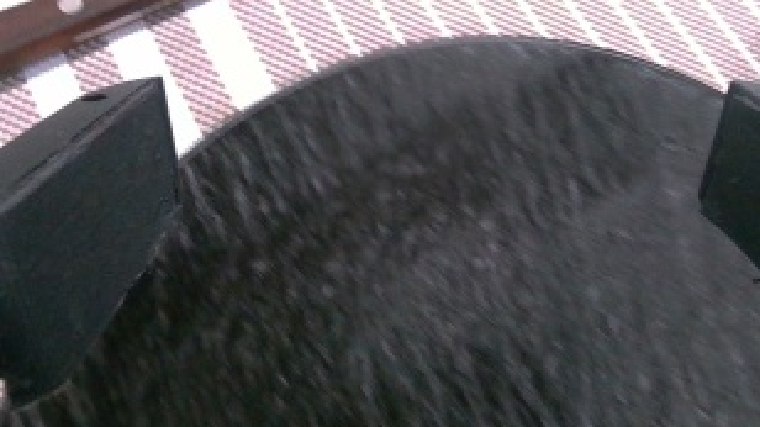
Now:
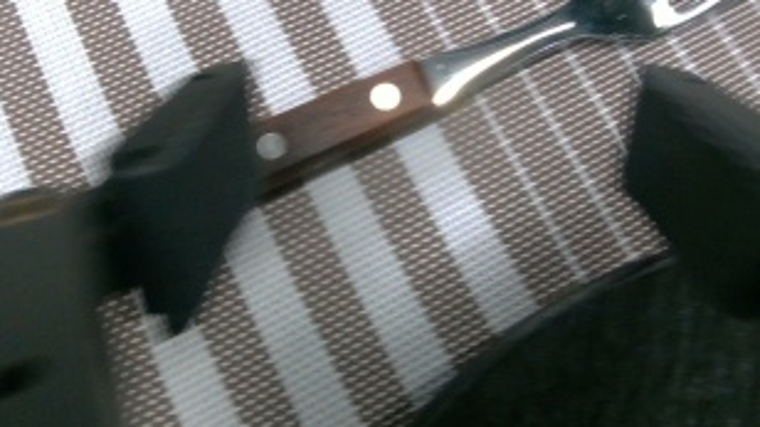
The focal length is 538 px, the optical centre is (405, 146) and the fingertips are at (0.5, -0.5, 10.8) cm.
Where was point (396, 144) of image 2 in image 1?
[188, 12]
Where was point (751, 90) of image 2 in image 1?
out of view
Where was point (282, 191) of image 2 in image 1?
[86, 48]
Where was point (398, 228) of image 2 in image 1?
[183, 75]
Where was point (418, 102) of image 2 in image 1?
out of view
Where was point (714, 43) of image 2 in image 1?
out of view
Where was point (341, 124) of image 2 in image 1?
out of view
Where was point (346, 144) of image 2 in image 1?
[135, 4]
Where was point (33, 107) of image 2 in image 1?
out of view
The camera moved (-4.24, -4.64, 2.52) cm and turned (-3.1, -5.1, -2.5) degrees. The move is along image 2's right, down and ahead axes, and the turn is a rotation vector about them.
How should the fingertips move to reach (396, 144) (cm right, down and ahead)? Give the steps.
Same point in image 1: (188, 12)
Lens distortion: small
With the camera's turn undone = (188, 12) rotated by (3.1, 5.1, 2.5) degrees = (246, -23)
Parallax in y = -23 - 144 = -167 px
Pixels from centre = -23 - 146 = -169 px
Depth = (focal length × move down - pixels from centre × move ahead) / parallax = (538 × (-4.64) - (-169) × 2.52) / (-167) = (-2496.32 - (-425.88)) / (-167) = -2070.44 / (-167) = 12.4 cm
Right of the camera = (x - centre x) × depth / focal length = (396 - 405) × 12.4 / 538 = -0.2 cm
Down from the camera = (y - centre y) × depth / focal length = (144 - 146) × 12.4 / 538 = 0.0 cm
From the fingertips = (right, down, depth) - fingertips = (-0.2, 0.0, 12.4) - (0.5, -0.5, 10.8) = (-0.7, 0.5, 1.6) cm
Would closing now pinch that exact spot? maybe
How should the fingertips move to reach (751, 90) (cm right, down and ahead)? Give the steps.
Same point in image 1: out of view, so can't triangulate
Depth ≈ 12.9 cm
Right of the camera = (x - centre x) × depth / focal length = (751 - 405) × 12.9 / 538 = 8.3 cm
Down from the camera = (y - centre y) × depth / focal length = (90 - 146) × 12.9 / 538 = -1.3 cm
From the fingertips = (right, down, depth) - fingertips = (8.3, -1.3, 12.9) - (0.5, -0.5, 10.8) = (7.8, -0.8, 2.1) cm
Would closing now pinch that exact spot? no
